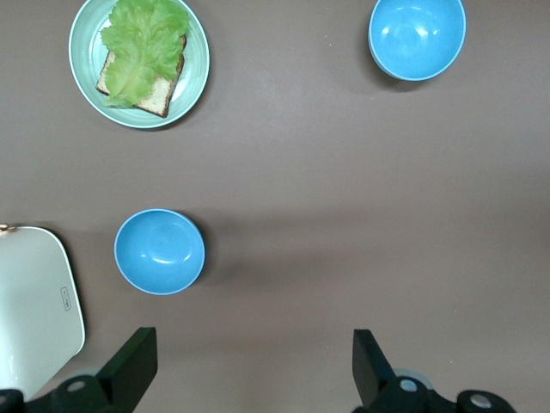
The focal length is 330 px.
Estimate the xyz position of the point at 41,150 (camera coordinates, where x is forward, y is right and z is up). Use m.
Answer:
(0.520, -0.372, 0.095)

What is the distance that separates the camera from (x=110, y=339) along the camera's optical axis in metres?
0.582

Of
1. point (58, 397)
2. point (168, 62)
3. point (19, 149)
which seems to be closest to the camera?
point (58, 397)

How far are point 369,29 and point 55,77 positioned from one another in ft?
1.540

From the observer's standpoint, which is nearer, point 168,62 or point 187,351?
point 168,62

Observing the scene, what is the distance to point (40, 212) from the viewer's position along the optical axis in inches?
21.19

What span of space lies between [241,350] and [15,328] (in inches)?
13.14

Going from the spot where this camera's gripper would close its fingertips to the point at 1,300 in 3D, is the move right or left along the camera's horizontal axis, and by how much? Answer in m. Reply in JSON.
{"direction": "left", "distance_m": 0.320}

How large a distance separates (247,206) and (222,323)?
0.701ft

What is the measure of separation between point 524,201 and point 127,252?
0.650 m

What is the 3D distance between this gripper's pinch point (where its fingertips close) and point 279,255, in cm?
39.6

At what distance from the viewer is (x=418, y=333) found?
591mm

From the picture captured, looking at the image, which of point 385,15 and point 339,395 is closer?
point 385,15

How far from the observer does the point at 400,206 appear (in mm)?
548

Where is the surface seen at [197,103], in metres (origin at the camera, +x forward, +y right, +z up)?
(0.513, -0.124, 0.164)

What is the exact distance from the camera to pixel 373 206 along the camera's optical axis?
547 mm

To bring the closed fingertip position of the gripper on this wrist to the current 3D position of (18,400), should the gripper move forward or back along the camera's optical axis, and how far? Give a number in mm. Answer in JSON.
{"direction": "back", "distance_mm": 68}

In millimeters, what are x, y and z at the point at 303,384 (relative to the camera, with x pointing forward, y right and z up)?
(605, 48, -317)

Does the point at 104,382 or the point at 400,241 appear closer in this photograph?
the point at 104,382

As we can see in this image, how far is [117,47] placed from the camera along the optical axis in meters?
0.453

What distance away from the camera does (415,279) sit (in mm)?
572

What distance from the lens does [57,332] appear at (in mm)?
492

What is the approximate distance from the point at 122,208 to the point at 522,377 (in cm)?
77.4

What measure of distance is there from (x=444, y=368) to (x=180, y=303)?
0.493m

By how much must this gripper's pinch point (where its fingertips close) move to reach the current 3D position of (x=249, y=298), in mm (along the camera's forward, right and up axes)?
(408, -38, -89)

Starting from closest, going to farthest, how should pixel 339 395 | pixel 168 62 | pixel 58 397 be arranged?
pixel 58 397
pixel 168 62
pixel 339 395

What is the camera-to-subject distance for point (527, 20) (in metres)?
0.500
